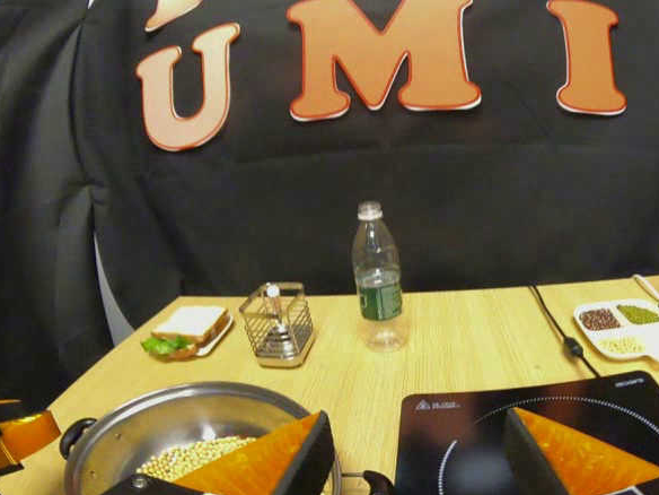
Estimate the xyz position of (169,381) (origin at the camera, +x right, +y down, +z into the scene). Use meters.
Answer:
(-0.266, 0.229, 0.500)

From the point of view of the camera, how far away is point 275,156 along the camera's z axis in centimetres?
71.9

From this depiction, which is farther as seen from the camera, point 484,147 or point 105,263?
point 105,263

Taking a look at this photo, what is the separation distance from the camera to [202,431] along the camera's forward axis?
1.099ft

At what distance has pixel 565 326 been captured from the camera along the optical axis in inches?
17.91

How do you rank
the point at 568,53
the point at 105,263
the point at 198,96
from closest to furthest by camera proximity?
the point at 568,53
the point at 198,96
the point at 105,263

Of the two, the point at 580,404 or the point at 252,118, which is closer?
the point at 580,404

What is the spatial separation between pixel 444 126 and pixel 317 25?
35.6 centimetres

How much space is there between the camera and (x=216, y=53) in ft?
2.179

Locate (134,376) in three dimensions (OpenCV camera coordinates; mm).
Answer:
(-348, 236, 518)

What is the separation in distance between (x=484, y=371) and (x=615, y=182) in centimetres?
53.6

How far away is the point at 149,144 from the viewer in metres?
0.784

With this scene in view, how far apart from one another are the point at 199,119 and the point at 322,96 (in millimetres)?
286

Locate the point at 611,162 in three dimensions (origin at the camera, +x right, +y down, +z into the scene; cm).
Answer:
(55.6, -21.0, 55.1)

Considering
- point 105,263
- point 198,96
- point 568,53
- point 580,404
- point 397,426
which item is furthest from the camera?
point 105,263

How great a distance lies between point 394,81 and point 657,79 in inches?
23.29

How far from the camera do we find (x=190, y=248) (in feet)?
2.780

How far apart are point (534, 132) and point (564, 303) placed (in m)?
0.375

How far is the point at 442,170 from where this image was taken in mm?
652

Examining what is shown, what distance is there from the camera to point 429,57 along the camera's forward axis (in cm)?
58.6

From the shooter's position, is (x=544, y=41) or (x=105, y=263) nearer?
(x=544, y=41)

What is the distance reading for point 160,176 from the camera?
0.803 metres

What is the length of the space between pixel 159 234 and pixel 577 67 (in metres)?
1.051
